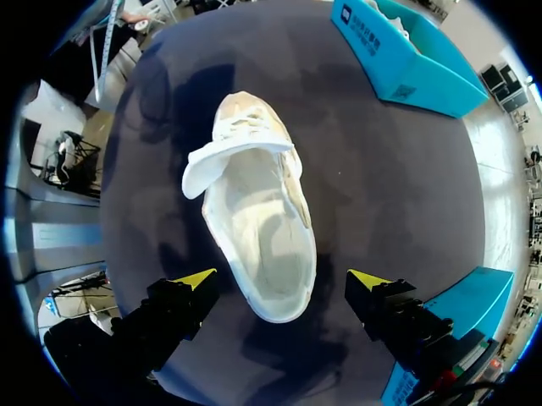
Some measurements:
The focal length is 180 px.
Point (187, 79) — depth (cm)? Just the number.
27.1
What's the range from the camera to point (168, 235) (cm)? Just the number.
25.0
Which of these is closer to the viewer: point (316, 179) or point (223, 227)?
point (223, 227)
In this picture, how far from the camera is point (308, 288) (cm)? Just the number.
14.8
